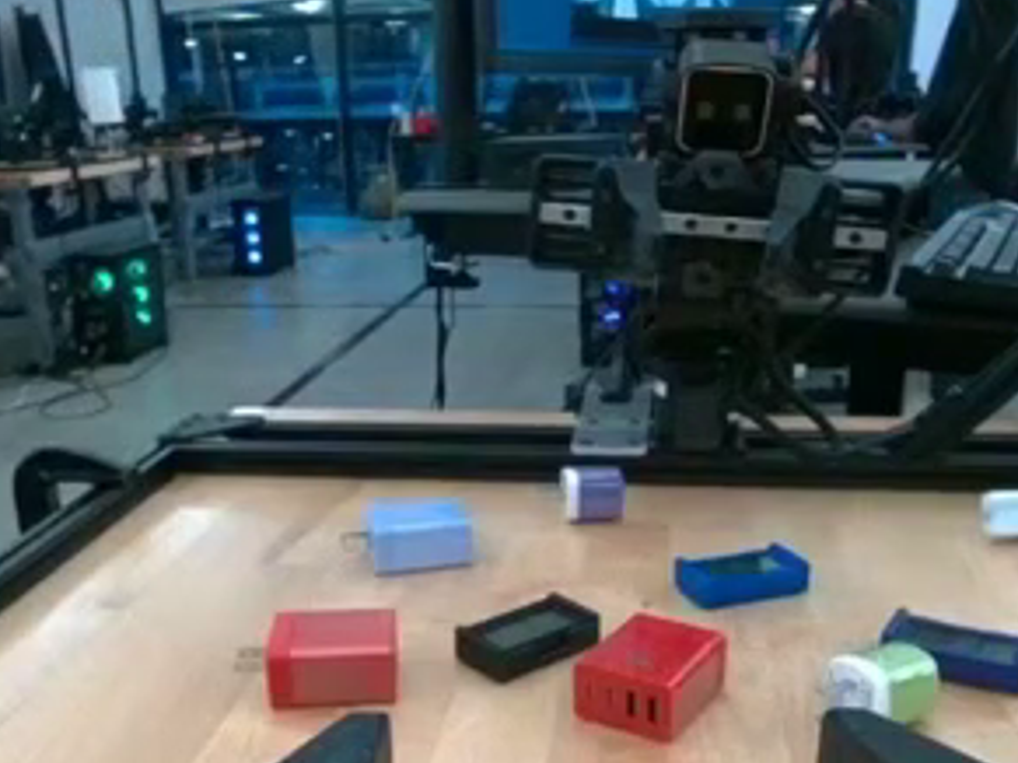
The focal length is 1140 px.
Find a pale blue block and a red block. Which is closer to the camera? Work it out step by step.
Pale blue block: pixel (421, 526), depth ≈ 63.1 cm
Red block: pixel (652, 673), depth ≈ 46.1 cm
Compare the depths: 46.1 < 63.1
Closer to the camera: red block
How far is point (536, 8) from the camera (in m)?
1.131
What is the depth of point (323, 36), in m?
5.346
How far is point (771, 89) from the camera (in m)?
0.555
